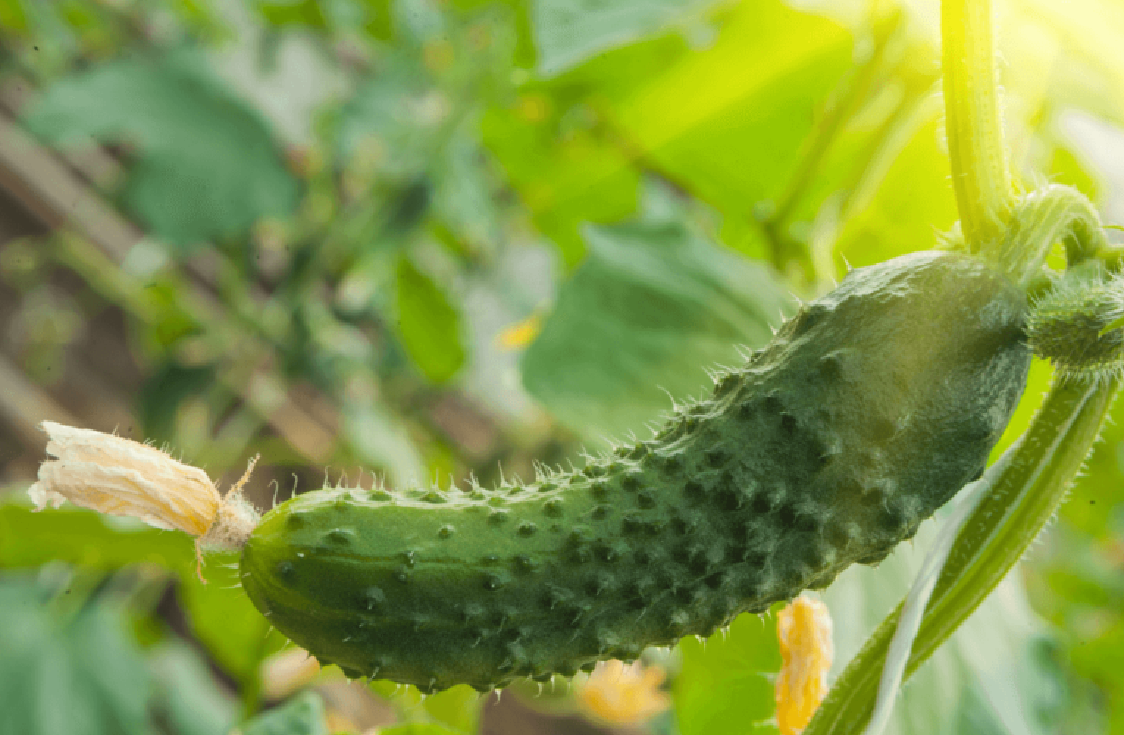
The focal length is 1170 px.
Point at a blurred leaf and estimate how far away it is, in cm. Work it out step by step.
Location: (175, 146)
Opposite edges: (60, 81), (290, 210)
Apparent span = √((290 − 60)² + (210 − 81)²) = 264 px
Real span ≈ 10.0 cm
Depth = focal length × real span / apparent span = 1170 × 10.0 / 264 = 44.3 cm
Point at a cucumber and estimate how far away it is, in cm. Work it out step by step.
Location: (670, 499)
Opposite edges: (294, 640), (1029, 357)
Apparent span = √((1029 − 294)² + (640 − 357)²) = 788 px
Real span ≈ 9.2 cm
Depth = focal length × real span / apparent span = 1170 × 9.2 / 788 = 13.7 cm
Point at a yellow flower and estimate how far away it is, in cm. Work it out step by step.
Location: (140, 487)
Opposite edges: (49, 454), (254, 522)
Apparent span = √((254 − 49)² + (522 − 454)²) = 216 px
Real span ≈ 2.4 cm
Depth = focal length × real span / apparent span = 1170 × 2.4 / 216 = 13.0 cm
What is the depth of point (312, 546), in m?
0.13
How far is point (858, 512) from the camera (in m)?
0.14
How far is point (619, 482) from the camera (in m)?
0.14
